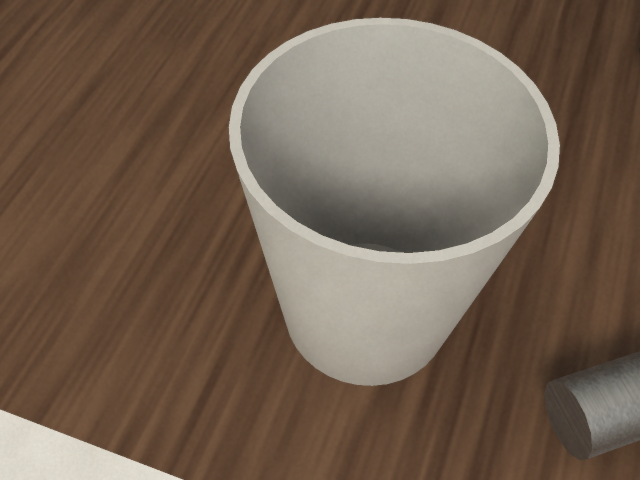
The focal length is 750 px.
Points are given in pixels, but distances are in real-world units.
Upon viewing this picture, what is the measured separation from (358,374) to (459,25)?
0.669 feet

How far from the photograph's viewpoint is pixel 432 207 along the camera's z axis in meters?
0.266

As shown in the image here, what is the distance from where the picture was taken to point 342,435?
0.253 m

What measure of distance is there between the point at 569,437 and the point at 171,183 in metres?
0.182

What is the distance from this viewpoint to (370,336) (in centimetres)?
21.8

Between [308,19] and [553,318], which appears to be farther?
[308,19]

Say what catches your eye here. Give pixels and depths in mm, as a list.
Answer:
- cup (387, 181): 267 mm

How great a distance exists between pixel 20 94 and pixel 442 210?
204 millimetres

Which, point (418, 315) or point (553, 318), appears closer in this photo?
point (418, 315)

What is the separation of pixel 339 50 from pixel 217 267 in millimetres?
104

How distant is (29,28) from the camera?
366 mm

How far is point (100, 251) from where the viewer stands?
293 mm

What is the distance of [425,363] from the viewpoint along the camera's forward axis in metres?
0.263

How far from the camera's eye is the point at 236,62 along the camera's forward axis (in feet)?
1.166

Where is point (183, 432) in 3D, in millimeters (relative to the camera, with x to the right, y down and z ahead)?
(-46, 65, 252)

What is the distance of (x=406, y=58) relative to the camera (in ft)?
0.752

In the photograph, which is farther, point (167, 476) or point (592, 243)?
point (592, 243)

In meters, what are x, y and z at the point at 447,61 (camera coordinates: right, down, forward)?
(0.038, -0.054, 0.225)
